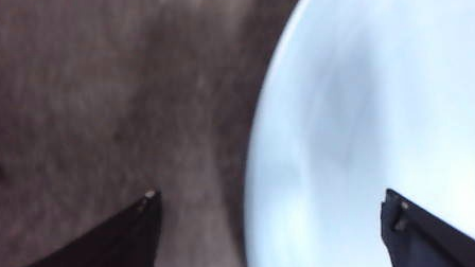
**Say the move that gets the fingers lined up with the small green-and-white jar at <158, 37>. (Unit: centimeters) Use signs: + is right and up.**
no small green-and-white jar visible

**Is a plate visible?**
yes

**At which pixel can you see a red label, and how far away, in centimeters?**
no red label in this image

